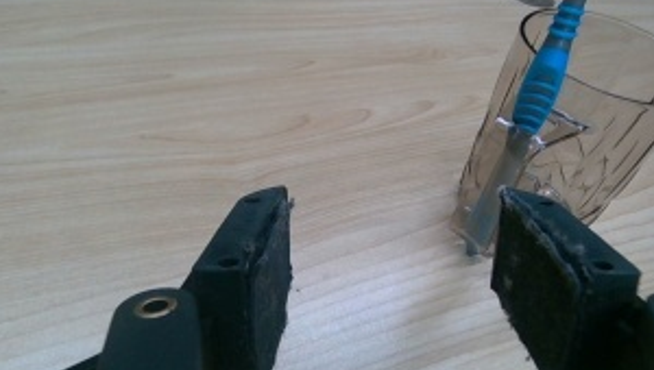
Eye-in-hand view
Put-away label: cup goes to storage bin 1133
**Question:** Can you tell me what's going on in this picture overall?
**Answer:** Two dark gripper jaws reach in from the bottom of the view over a pale wood-grain surface. On the right, partly behind one jaw, is a see-through cup with a blue and grey handled item leaning in it. The rest of the surface in view looks empty.

**Question:** The blue grip at x=546, y=75 is how far from the camera? (in centimeters) Answer in JSON.
**Answer:** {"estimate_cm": 15.7}

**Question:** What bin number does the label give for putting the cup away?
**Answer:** The label says the cup goes to storage bin 1133.

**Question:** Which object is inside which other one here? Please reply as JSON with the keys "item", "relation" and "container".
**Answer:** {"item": "blue and grey handled item", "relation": "in", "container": "see-through cup"}

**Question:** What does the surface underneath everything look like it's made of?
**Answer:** It looks like light wood or a wood-grain laminate.

